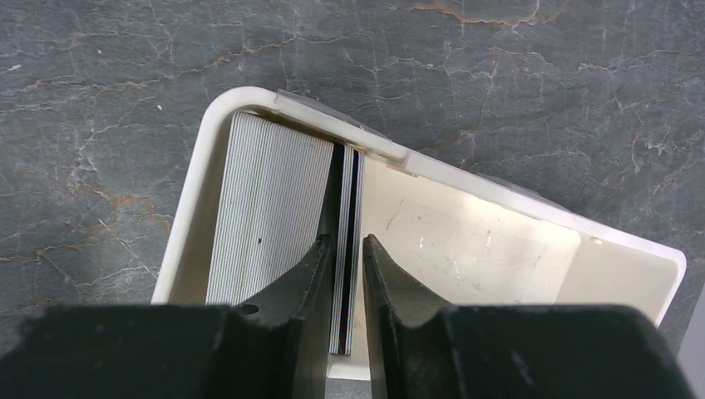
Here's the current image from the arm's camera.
Which of the point at <290, 131> or the point at <493, 269> is the shorter distance from the camera? Answer: The point at <290, 131>
Work out how far the point at <226, 298> is from the camera's viewpoint. Answer: 13.3 centimetres
Which one's nearer, the point at <252, 54> or the point at <412, 314>? Answer: The point at <412, 314>
Measure the straight-line distance from the point at <493, 269> to the point at <460, 184>. Answer: 11.9 centimetres
i need the depth for the point at <460, 184> Answer: 14.2 centimetres
I want to know how far the point at <442, 288> is from the camera. Answer: 22.6 centimetres
Say how far the point at <442, 288> is from the point at <290, 131>. Answer: 15.1 centimetres
In the actual world, the point at <226, 298> is how far from the point at <412, 314>? Answer: 8.6 centimetres
